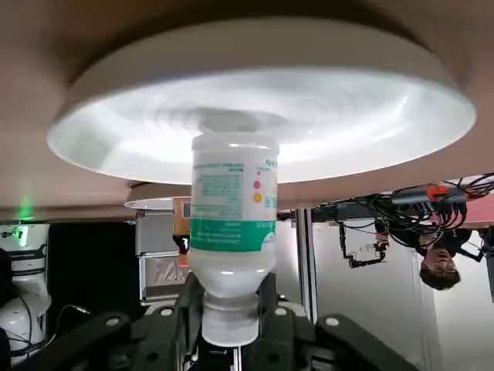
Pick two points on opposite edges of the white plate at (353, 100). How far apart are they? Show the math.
Actual size: about 12.8 cm
Opposite edges: (66, 103), (465, 97)
Size in pixels = sqrt((465 - 66)^2 + (103 - 97)^2) = 399 px
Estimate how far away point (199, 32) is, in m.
0.07
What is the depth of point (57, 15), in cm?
7.4
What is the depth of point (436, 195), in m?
0.56
